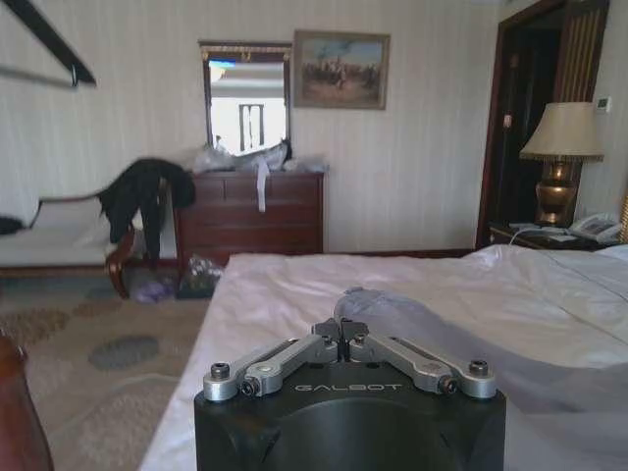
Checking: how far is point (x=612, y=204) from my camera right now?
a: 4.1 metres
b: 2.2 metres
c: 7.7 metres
b
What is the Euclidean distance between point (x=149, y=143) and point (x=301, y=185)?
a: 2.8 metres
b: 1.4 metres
b
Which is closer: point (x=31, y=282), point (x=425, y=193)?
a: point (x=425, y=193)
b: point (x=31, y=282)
b
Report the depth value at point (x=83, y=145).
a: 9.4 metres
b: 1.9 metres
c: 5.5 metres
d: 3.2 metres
d
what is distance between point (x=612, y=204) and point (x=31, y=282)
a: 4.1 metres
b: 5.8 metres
a
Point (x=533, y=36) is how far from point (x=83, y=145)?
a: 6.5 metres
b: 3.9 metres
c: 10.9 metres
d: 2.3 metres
b
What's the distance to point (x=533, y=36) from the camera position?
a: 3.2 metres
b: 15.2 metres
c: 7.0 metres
a
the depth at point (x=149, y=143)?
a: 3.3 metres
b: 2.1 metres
a
